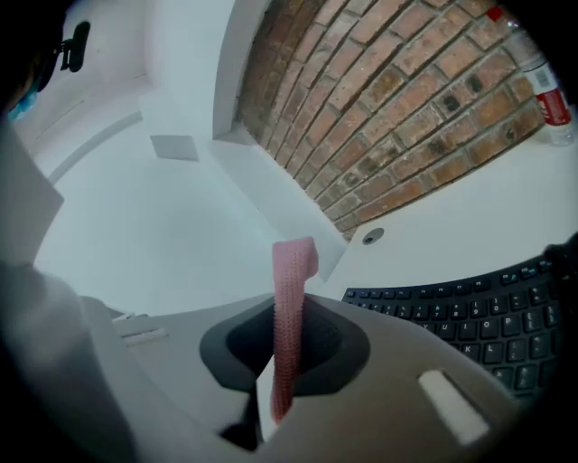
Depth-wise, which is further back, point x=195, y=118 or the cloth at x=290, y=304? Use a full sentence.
Between point x=195, y=118 and the cloth at x=290, y=304, the object deeper in the scene is point x=195, y=118.

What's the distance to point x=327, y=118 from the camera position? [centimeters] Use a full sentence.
From the viewpoint of this photo, point x=327, y=118 is 31.1 cm away.

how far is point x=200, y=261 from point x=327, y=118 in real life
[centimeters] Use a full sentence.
From point x=327, y=118 to point x=200, y=261 it is 62.3 cm.

